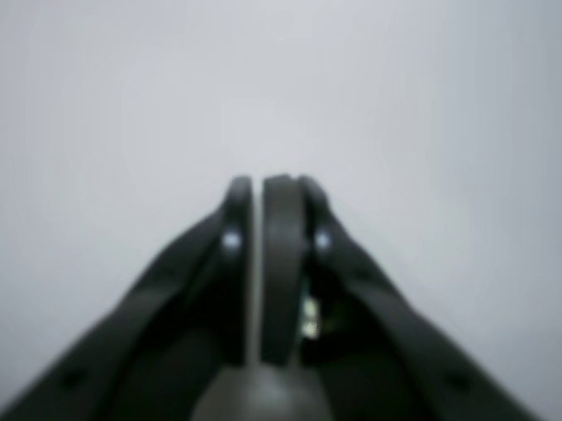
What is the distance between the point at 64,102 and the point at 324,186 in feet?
0.23

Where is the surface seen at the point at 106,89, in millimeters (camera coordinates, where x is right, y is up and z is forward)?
(-45, 31, 117)

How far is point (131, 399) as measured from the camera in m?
0.06

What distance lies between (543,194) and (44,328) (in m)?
0.15

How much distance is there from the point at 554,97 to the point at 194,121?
0.09 meters

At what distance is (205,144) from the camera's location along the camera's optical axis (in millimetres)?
118

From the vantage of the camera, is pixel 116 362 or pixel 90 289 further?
pixel 90 289

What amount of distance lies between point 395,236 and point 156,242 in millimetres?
66

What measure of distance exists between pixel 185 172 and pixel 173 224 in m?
0.01

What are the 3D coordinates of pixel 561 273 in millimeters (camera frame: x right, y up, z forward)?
(72, -17, 117)

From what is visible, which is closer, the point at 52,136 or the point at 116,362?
the point at 116,362

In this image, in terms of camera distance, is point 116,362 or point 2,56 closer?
point 116,362

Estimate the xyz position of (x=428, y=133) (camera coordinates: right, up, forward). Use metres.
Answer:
(0.036, 0.019, 0.113)

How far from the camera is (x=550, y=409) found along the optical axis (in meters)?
0.13

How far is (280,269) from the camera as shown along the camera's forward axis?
9.4 cm

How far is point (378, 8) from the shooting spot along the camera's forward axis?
4.23 inches

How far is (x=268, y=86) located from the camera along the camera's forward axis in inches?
4.46

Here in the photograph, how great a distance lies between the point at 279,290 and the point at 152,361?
0.107 ft

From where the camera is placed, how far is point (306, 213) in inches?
3.89

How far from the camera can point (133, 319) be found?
7.3 centimetres

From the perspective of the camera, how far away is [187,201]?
0.402ft
